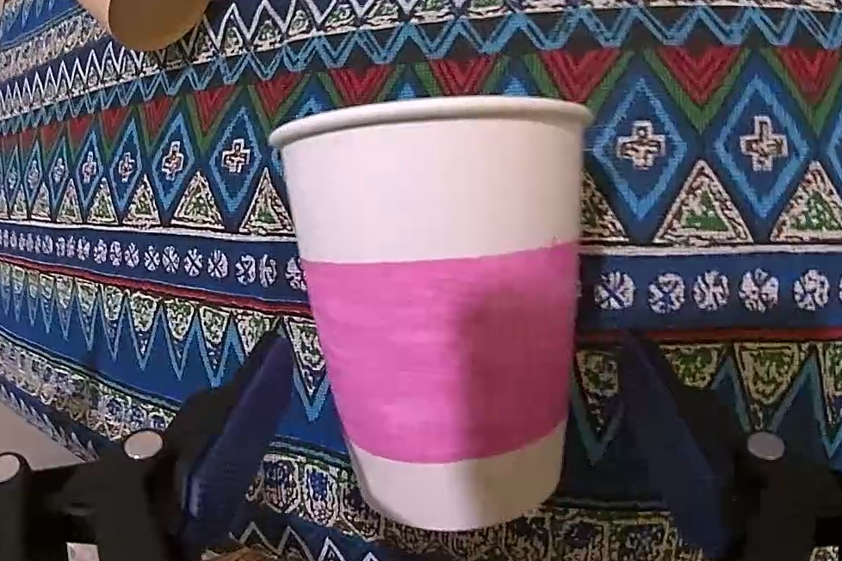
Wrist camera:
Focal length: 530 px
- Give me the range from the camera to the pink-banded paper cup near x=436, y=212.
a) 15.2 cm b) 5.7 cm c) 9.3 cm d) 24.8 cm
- c
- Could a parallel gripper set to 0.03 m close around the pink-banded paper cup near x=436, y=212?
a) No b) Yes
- a
